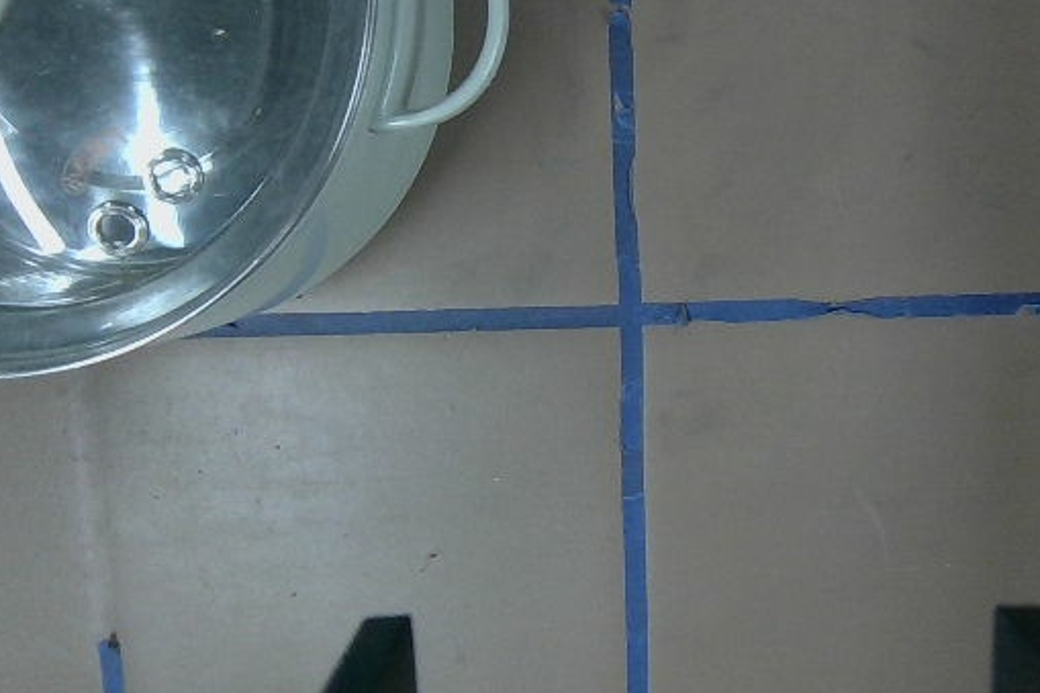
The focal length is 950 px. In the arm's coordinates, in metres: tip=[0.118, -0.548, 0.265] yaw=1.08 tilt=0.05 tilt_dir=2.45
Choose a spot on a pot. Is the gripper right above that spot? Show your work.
Pot: at (389, 189)
Going straight down, the gripper lands at: (650, 379)
Offset right in the image ≈ -0.092 m
Offset up in the image ≈ 0.083 m
Image right, in the arm's axes = (cos(yaw), sin(yaw)) = (cos(1.08), sin(1.08)) = (0.471, 0.882)
Image up, in the arm's axes = (-sin(yaw), cos(yaw)) = (-0.882, 0.471)
Move = offset right × image right + offset up × image up = -0.092 × (0.471, 0.882) + 0.083 × (-0.882, 0.471) = (-0.117, -0.042) m
Goal = tip + move = (0.118, -0.548) + (-0.117, -0.042) = (0.001, -0.590) m
Length of the move = √((-0.117)² + (-0.042)²) = 0.124 m
Lined up (within 0.02 m)? 0.124 ≥ 0.02, so no
